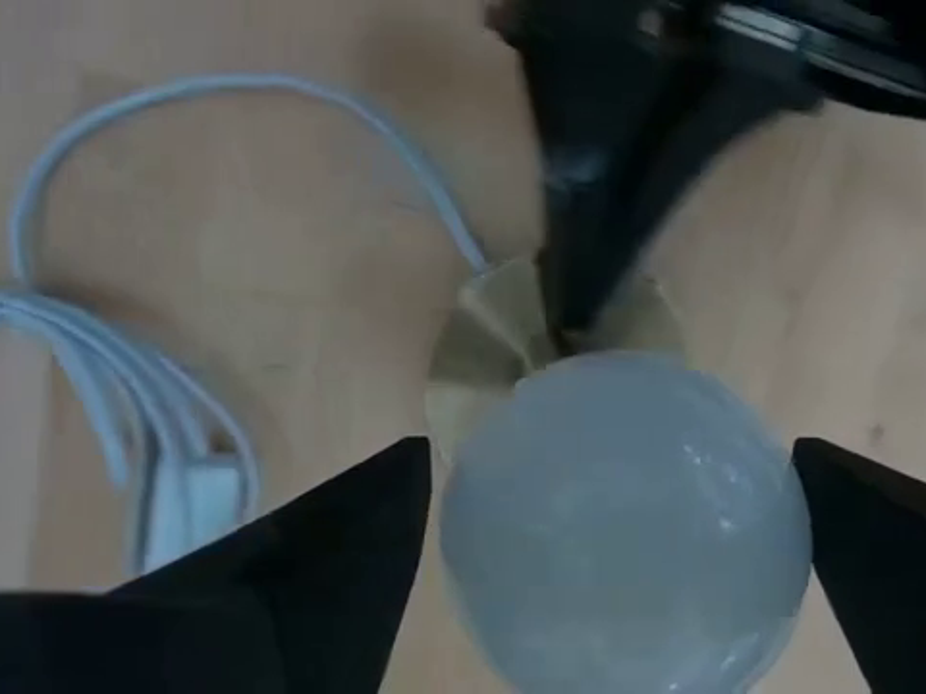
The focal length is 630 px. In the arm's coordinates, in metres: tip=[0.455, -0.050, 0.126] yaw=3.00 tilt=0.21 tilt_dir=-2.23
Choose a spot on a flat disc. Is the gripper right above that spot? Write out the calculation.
Flat disc: at (479, 338)
Where the gripper would land: (612, 456)
Gap right in the image ≈ -0.024 m
Gap up in the image ≈ 0.004 m
Image right, in the arm's axes = (cos(yaw), sin(yaw)) = (cos(3.00), sin(3.00)) = (-0.990, 0.141)
Image up, in the arm's axes = (-sin(yaw), cos(yaw)) = (-0.141, -0.990)
Move = gap right × image right + gap up × image up = -0.024 × (-0.990, 0.141) + 0.004 × (-0.141, -0.990) = (0.023, -0.007) m
New position = tip + move = (0.455, -0.050) + (0.023, -0.007) = (0.478, -0.057) m
Length of the move = √(0.023² + (-0.007)²) = 0.024 m
Lined up (within 0.02 m)? 0.024 ≥ 0.02, so no
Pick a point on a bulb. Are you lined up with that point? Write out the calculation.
Bulb: at (616, 531)
Where the gripper would land: (612, 456)
Gap right in the image ≈ -0.003 m
Gap up in the image ≈ -0.007 m
Image right, in the arm's axes = (cos(yaw), sin(yaw)) = (cos(3.00), sin(3.00)) = (-0.990, 0.141)
Image up, in the arm's axes = (-sin(yaw), cos(yaw)) = (-0.141, -0.990)
Move = gap right × image right + gap up × image up = -0.003 × (-0.990, 0.141) + (-0.007) × (-0.141, -0.990) = (0.004, 0.007) m
New position = tip + move = (0.455, -0.050) + (0.004, 0.007) = (0.459, -0.043) m
Length of the move = √(0.004² + 0.007²) = 0.008 m
Lined up (within 0.02 m)? 0.008 < 0.02, so yes
